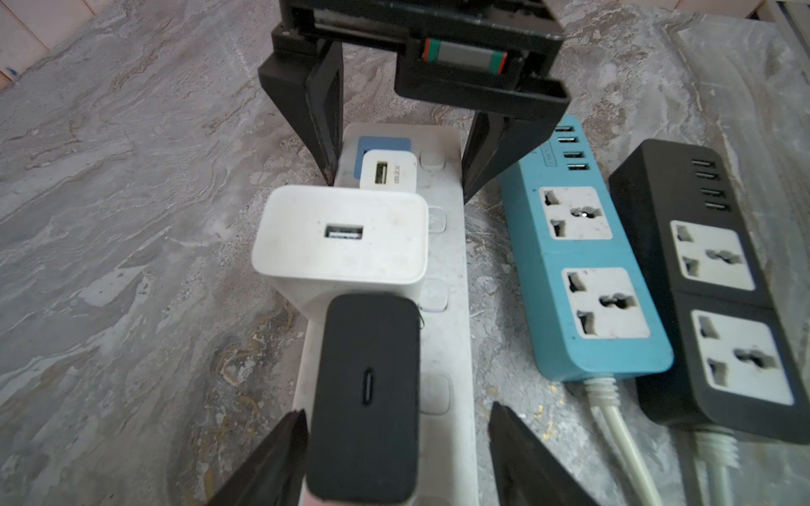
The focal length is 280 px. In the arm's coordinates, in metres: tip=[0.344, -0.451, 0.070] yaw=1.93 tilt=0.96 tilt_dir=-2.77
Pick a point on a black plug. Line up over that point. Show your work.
Black plug: pixel (368, 394)
Going straight down, the gripper lands at: (398, 419)
Error right in the image: about -0.007 m
Error up in the image: about 0.005 m
Image right, in the arm's axes = (cos(yaw), sin(yaw)) = (cos(1.93), sin(1.93)) = (-0.352, 0.936)
Image up, in the arm's axes = (-sin(yaw), cos(yaw)) = (-0.936, -0.352)
Move = error right * image right + error up * image up = -0.007 * (-0.352, 0.936) + 0.005 * (-0.936, -0.352) = (-0.002, -0.008) m
Goal = tip + move = (0.344, -0.451) + (-0.002, -0.008) = (0.342, -0.459) m
Length of the move = sqrt((-0.002)^2 + (-0.008)^2) = 0.008 m
Already lined up (within 0.02 m)? 0.008 < 0.02, so yes
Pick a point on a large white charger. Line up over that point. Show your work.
Large white charger: pixel (342, 236)
Going straight down, the gripper lands at: (398, 419)
Error right in the image: about -0.015 m
Error up in the image: about 0.045 m
Image right, in the arm's axes = (cos(yaw), sin(yaw)) = (cos(1.93), sin(1.93)) = (-0.352, 0.936)
Image up, in the arm's axes = (-sin(yaw), cos(yaw)) = (-0.936, -0.352)
Move = error right * image right + error up * image up = -0.015 * (-0.352, 0.936) + 0.045 * (-0.936, -0.352) = (-0.037, -0.030) m
Goal = tip + move = (0.344, -0.451) + (-0.037, -0.030) = (0.307, -0.481) m
Length of the move = sqrt((-0.037)^2 + (-0.030)^2) = 0.048 m
Already lined up (within 0.02 m)? 0.048 >= 0.02, so no
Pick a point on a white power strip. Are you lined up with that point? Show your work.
White power strip: pixel (444, 351)
Going straight down, the gripper lands at: (398, 419)
Error right in the image: about 0.020 m
Error up in the image: about 0.025 m
Image right, in the arm's axes = (cos(yaw), sin(yaw)) = (cos(1.93), sin(1.93)) = (-0.352, 0.936)
Image up, in the arm's axes = (-sin(yaw), cos(yaw)) = (-0.936, -0.352)
Move = error right * image right + error up * image up = 0.020 * (-0.352, 0.936) + 0.025 * (-0.936, -0.352) = (-0.030, 0.010) m
Goal = tip + move = (0.344, -0.451) + (-0.030, 0.010) = (0.314, -0.441) m
Length of the move = sqrt((-0.030)^2 + 0.010^2) = 0.032 m
Lined up (within 0.02 m)? 0.032 >= 0.02, so no
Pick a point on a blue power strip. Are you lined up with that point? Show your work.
Blue power strip: pixel (583, 263)
Going straight down, the gripper lands at: (398, 419)
Error right in the image: about 0.096 m
Error up in the image: about 0.066 m
Image right, in the arm's axes = (cos(yaw), sin(yaw)) = (cos(1.93), sin(1.93)) = (-0.352, 0.936)
Image up, in the arm's axes = (-sin(yaw), cos(yaw)) = (-0.936, -0.352)
Move = error right * image right + error up * image up = 0.096 * (-0.352, 0.936) + 0.066 * (-0.936, -0.352) = (-0.096, 0.067) m
Goal = tip + move = (0.344, -0.451) + (-0.096, 0.067) = (0.248, -0.384) m
Length of the move = sqrt((-0.096)^2 + 0.067^2) = 0.117 m
Lined up (within 0.02 m)? 0.117 >= 0.02, so no
